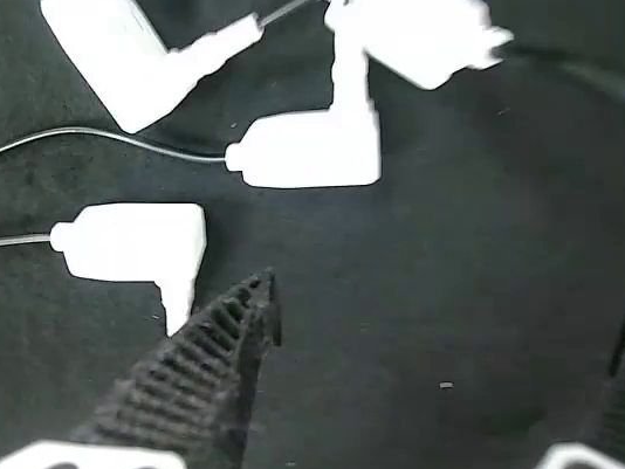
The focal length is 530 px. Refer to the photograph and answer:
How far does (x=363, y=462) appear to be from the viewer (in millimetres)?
264

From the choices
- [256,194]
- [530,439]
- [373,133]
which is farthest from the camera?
[530,439]

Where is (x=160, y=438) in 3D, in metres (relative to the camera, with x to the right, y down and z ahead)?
(-0.023, 0.031, 0.084)

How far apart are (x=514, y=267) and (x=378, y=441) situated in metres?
0.106

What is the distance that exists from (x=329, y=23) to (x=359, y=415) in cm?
17.5

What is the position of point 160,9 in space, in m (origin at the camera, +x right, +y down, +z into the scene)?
(-0.054, -0.081, 0.189)

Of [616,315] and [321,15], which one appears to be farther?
[616,315]

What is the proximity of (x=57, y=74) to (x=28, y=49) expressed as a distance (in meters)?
0.013

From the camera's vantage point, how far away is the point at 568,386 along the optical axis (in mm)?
251

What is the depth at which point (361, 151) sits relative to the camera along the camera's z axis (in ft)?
0.597

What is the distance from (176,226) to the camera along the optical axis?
0.642 feet

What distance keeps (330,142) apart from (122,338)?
5.16 inches

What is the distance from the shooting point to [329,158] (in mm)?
183

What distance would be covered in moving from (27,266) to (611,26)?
0.814 ft

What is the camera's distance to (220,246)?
22.2 centimetres

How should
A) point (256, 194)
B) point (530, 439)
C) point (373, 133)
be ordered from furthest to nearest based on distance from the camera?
point (530, 439) > point (256, 194) > point (373, 133)

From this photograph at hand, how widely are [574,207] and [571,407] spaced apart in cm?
10.1

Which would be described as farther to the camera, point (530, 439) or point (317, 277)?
point (530, 439)

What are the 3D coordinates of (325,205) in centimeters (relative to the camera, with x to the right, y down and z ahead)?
(0.6, -1.2, 21.7)

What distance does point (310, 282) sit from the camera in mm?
229

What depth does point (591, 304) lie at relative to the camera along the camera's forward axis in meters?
0.236

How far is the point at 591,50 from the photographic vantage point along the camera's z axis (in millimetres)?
197

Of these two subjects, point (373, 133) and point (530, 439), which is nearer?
point (373, 133)
